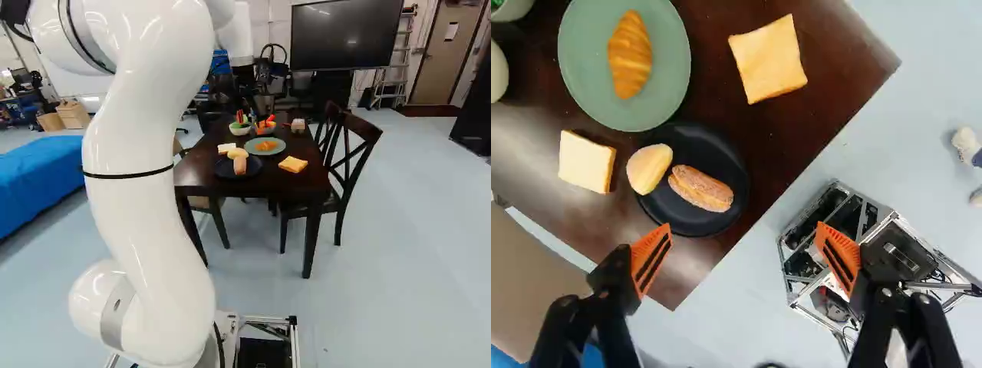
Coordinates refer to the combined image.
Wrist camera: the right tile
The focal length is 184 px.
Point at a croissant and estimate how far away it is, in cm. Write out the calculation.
Location: (629, 57)
Edge pixels: (608, 57), (651, 50)
Size in pixels = √((651 - 608)² + (57 - 50)²) = 44 px
Physical size ≈ 8.2 cm
Distance = focal length · physical size / size in pixels = 184 · 8.2 / 44 = 34.3 cm
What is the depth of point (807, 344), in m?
1.587
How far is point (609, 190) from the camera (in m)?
0.431
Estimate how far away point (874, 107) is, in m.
1.012
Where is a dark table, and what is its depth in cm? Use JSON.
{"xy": [752, 147], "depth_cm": 38.3}
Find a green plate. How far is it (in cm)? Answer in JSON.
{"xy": [578, 41], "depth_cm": 33.3}
